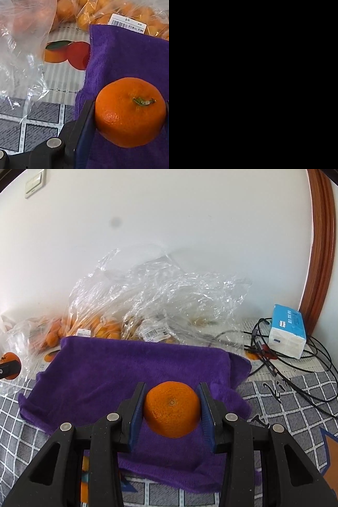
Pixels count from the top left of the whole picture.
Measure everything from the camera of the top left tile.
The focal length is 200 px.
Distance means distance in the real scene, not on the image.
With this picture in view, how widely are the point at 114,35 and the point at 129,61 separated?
0.134 feet

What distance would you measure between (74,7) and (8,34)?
0.124 m

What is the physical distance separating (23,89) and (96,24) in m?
0.132

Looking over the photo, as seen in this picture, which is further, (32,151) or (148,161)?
(148,161)

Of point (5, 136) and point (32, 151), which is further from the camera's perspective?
point (5, 136)

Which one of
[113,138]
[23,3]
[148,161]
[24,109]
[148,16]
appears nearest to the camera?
[113,138]

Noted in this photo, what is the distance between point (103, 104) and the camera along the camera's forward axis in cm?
11.0

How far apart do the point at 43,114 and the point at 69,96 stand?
0.042 metres

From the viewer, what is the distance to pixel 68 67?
27.3 centimetres

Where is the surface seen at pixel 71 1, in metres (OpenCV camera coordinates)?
(-0.025, -0.132, 0.302)

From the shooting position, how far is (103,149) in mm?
198

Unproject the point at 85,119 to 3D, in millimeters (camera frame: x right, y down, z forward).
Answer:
(0, 18, 100)

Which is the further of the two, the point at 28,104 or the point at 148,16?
the point at 148,16

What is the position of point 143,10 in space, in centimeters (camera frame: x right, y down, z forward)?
(9.2, -11.7, 28.7)

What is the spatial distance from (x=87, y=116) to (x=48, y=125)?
0.128m

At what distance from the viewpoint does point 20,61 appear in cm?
23.0

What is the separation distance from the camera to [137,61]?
262mm

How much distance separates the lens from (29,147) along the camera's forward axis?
0.675 ft

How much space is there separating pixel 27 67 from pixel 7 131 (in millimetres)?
79

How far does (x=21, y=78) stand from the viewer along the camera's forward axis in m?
0.228

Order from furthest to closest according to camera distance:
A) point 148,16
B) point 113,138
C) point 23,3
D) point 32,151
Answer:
point 148,16 > point 23,3 > point 113,138 > point 32,151

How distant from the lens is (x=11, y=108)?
222 millimetres

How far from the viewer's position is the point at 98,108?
112 millimetres
